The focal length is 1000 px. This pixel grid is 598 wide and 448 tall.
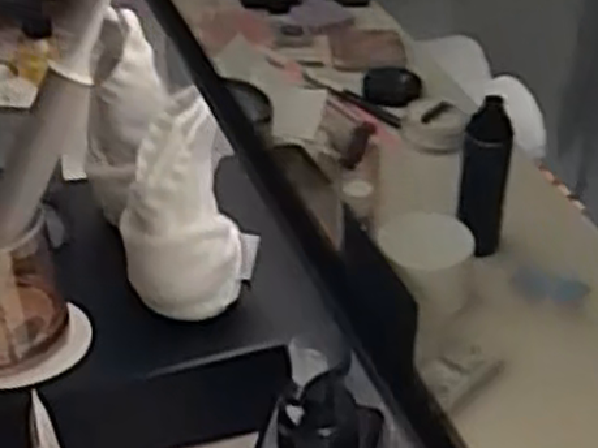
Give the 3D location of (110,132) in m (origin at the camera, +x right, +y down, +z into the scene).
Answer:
(-0.119, -0.059, 0.686)

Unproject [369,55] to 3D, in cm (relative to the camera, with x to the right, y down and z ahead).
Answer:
(8.3, -18.9, 113.9)

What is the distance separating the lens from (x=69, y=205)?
74.5cm

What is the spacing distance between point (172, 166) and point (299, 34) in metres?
0.660

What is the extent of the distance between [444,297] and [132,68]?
27.7 cm

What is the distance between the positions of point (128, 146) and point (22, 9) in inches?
19.90

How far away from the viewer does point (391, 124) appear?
102.2cm

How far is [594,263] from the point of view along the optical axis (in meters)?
0.859

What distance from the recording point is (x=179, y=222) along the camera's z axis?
60.2 centimetres

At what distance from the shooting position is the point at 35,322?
24.74 inches

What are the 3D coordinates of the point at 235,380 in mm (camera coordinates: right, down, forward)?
(-37, 98, 636)

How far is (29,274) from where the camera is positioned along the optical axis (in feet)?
2.100

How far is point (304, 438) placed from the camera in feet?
1.858

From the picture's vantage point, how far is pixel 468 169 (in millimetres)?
815

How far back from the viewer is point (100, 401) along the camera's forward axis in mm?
609
